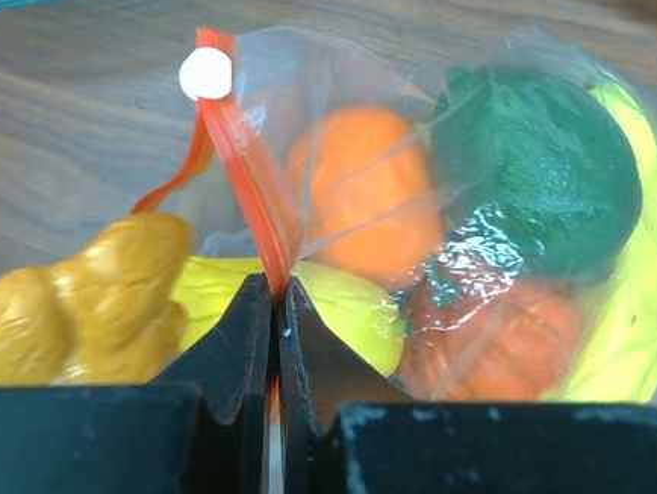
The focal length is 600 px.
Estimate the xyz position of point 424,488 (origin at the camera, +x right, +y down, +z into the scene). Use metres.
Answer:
(0.005, 0.012, 0.032)

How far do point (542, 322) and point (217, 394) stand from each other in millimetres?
199

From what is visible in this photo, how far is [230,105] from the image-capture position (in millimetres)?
177

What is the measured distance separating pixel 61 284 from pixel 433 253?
14.3 cm

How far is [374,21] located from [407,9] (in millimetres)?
18

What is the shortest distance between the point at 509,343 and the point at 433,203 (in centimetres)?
6.3

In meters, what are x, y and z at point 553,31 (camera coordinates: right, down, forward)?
(0.115, -0.111, 0.307)

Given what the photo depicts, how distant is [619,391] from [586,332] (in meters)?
0.033

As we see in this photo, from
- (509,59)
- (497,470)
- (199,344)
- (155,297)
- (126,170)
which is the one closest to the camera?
(497,470)

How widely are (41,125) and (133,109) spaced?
61 mm

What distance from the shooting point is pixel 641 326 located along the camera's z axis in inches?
10.97

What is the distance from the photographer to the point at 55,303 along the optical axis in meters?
0.160

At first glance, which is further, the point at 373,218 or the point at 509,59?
the point at 509,59

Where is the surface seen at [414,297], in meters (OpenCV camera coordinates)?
(0.033, 0.020, 0.239)

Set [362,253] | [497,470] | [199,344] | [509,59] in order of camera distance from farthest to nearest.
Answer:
[509,59]
[362,253]
[199,344]
[497,470]

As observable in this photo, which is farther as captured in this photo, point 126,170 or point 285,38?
point 126,170

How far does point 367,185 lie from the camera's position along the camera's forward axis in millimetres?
243

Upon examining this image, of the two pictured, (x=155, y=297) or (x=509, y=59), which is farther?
(x=509, y=59)

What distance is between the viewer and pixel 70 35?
33.7cm

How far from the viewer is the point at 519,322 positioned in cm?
24.6

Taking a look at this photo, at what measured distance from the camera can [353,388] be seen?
0.081m

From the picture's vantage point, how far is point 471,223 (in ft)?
0.820

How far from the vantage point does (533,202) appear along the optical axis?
10.03 inches
